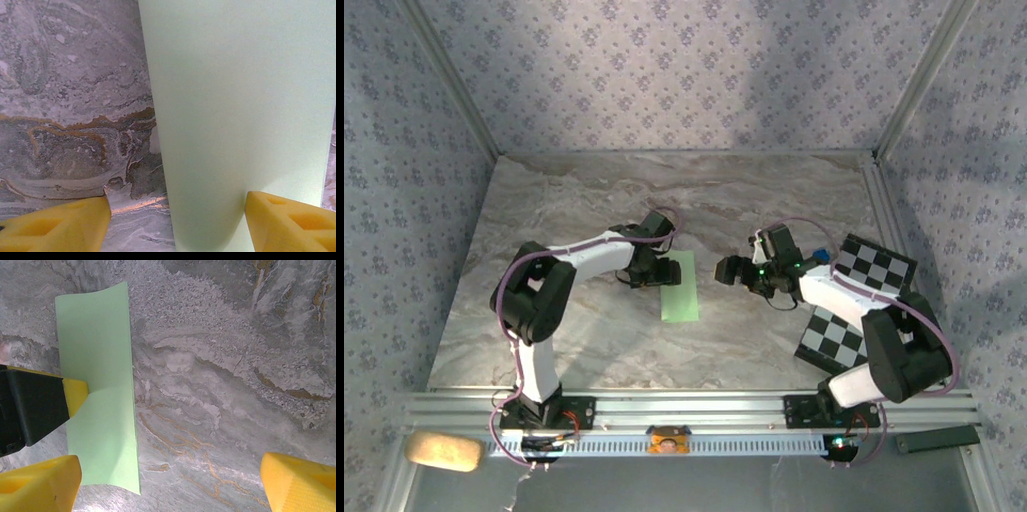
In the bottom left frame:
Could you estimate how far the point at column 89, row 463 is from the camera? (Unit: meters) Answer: 0.239 m
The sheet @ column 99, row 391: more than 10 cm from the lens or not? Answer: Yes
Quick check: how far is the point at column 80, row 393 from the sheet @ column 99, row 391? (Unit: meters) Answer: 0.024 m
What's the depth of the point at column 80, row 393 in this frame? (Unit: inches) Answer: 7.7 in
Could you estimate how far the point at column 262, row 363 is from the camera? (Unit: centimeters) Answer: 12.1 cm
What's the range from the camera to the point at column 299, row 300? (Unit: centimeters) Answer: 10.8 cm
